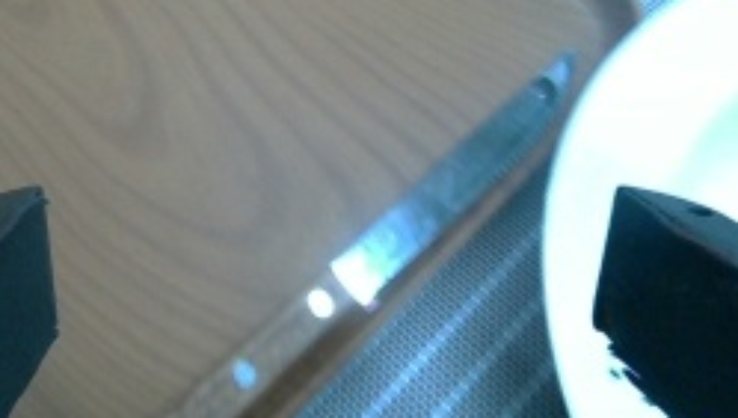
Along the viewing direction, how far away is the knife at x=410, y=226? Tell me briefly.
Maybe 0.196 m.
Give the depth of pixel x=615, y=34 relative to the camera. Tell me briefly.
0.223 m, roughly.
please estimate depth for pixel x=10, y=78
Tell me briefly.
Estimated at 0.209 m.
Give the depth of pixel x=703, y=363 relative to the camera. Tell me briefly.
Its depth is about 0.085 m.
